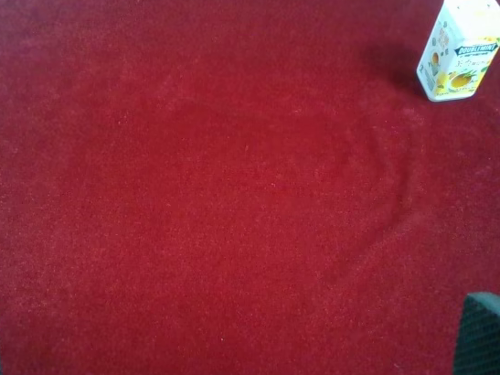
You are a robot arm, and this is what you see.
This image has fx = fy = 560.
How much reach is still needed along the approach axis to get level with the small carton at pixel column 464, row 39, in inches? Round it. 14 in
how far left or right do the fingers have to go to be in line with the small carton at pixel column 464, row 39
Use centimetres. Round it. Right by 20 cm
